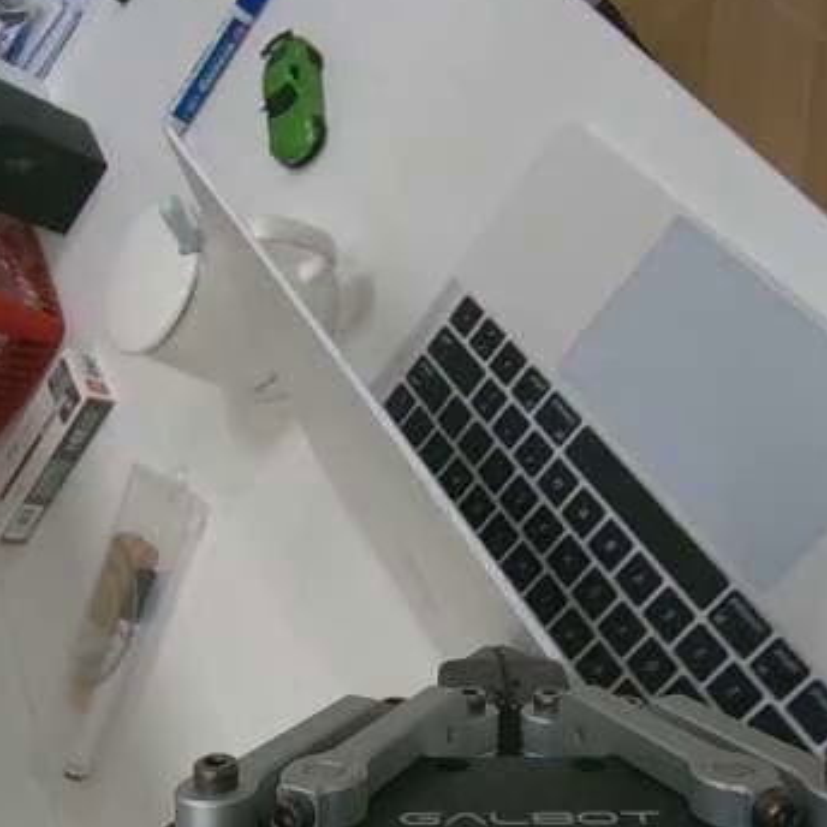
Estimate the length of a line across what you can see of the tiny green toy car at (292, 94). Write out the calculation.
True size ~ 8.5 cm
Edges: (288, 31), (298, 166)
Apparent size = sqrt((298 - 288)**2 + (166 - 31)**2) = 135 px
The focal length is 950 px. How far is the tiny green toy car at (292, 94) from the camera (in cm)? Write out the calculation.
Distance = focal length * true size / apparent size = 950 * 8.5 / 135 = 59.8 cm
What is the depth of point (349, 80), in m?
0.561
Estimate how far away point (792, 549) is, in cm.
33.6
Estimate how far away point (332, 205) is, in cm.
55.2
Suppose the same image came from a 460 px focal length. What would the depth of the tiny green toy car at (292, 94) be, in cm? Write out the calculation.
Distance = focal length * true size / apparent size = 460 * 8.5 / 135 = 29.0 cm
